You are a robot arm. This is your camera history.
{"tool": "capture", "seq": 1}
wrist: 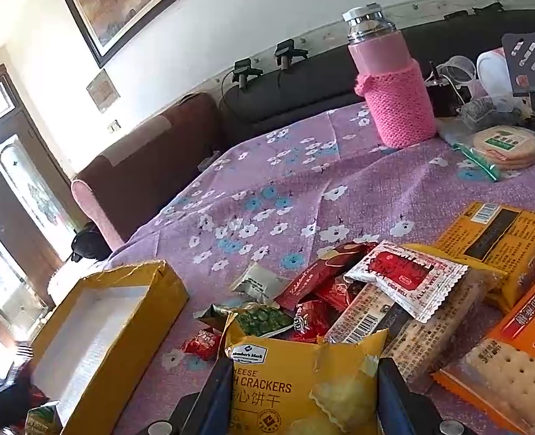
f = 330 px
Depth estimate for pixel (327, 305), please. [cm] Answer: Roughly 21.4 cm from the viewpoint.
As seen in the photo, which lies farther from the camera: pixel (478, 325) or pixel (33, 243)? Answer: Pixel (33, 243), by depth.
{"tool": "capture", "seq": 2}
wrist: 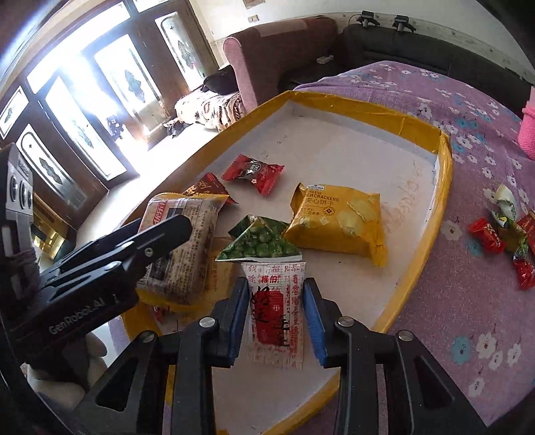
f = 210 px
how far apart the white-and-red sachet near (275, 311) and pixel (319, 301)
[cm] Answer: That's roughly 3.3 cm.
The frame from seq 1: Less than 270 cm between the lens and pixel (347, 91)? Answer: yes
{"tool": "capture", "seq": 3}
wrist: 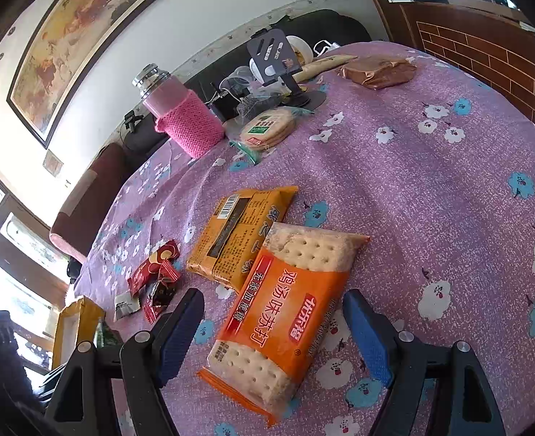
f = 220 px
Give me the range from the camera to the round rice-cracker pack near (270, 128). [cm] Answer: 26.2 cm or so.
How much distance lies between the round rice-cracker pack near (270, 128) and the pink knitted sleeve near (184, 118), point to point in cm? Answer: Roughly 14.6 cm.
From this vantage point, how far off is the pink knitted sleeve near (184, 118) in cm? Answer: That's 30.5 cm.
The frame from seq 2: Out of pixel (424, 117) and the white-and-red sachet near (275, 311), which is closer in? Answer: The white-and-red sachet near (275, 311) sits closer.
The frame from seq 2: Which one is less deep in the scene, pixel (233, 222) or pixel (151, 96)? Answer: pixel (233, 222)
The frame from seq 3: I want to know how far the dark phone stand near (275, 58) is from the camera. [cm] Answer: Roughly 25.3 cm from the viewpoint.
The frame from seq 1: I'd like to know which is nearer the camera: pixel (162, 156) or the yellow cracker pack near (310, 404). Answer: The yellow cracker pack near (310, 404), I think.
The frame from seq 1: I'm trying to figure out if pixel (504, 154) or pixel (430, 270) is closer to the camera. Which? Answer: Pixel (430, 270) is closer to the camera.
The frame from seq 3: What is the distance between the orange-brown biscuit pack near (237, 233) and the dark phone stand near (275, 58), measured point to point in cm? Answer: Somewhere around 25.0 cm.
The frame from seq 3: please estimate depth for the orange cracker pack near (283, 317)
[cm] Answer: The depth is 11.2 cm.
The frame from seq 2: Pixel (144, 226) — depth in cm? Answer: Close to 15.3 cm.
